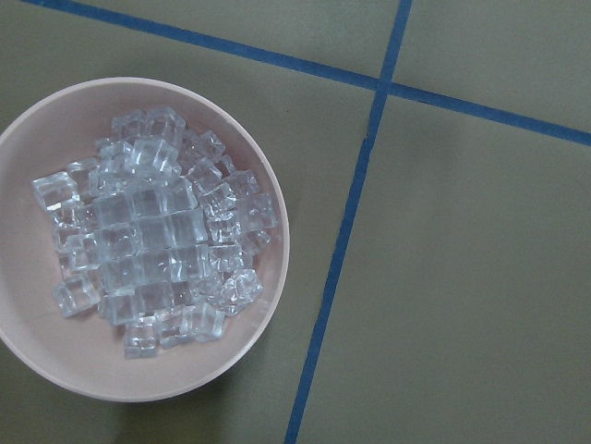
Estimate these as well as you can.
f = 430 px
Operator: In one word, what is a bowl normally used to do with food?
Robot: Hold
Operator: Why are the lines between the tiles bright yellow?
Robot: The lines between the tiles are blue, not yellow.
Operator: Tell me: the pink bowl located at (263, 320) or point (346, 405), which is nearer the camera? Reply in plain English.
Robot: From the camera's viewpoint, the closer of the pink bowl located at (263, 320) and point (346, 405) is the pink bowl located at (263, 320).
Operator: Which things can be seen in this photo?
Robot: A pale pink bowl holding clear cubes sits on a tiled surface with blue lines.
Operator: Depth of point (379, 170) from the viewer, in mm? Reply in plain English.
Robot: From where the picture was taken, point (379, 170) is about 355 millimetres away.
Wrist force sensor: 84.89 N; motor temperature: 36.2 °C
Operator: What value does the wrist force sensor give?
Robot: The wrist force sensor reads 84.89 N.
